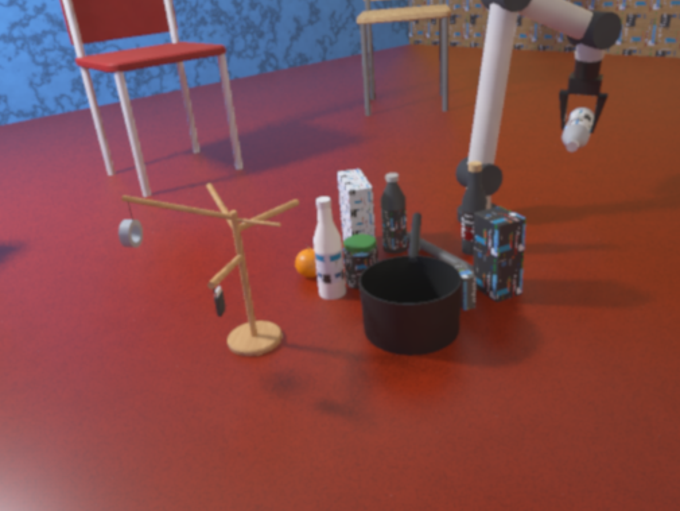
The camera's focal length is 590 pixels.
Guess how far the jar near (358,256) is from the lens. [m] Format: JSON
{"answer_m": 1.32}
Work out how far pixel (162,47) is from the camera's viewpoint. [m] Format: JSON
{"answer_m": 2.22}
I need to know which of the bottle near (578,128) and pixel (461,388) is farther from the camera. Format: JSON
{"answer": "bottle near (578,128)"}
